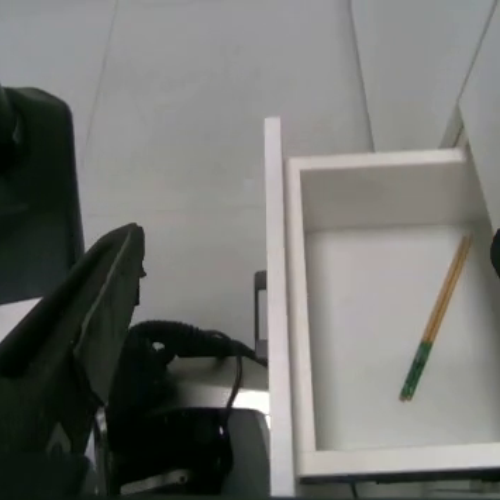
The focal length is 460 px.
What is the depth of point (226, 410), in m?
0.666
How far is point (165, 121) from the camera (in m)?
1.194
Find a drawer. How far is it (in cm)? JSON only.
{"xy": [375, 211], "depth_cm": 59.4}
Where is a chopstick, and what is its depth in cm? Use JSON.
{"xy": [452, 275], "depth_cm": 59.7}
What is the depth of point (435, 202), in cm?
57.2
